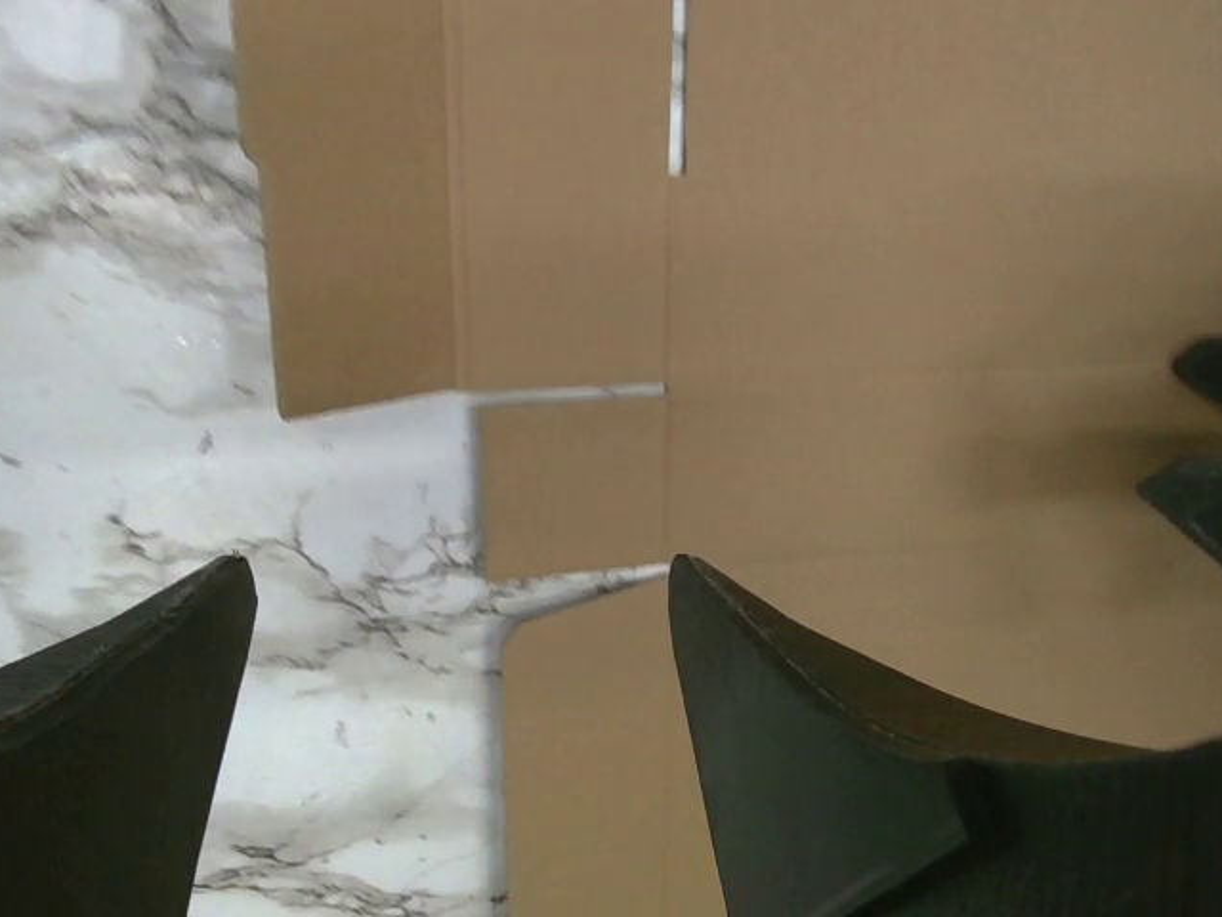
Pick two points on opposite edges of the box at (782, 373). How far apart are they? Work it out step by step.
Actual size ≈ 28.6 cm
Opposite edges: (277, 373), (1169, 373)
Apparent size = 1169 - 277 = 892 px
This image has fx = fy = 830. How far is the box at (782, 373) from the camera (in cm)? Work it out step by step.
Distance from the camera = focal length * actual size / apparent size = 830 * 28.6 / 892 = 26.6 cm
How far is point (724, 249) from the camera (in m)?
0.243
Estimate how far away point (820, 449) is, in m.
0.262
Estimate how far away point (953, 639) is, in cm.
28.6
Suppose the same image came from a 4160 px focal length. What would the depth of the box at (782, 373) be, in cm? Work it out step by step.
Distance from the camera = focal length * actual size / apparent size = 4160 * 28.6 / 892 = 133.4 cm
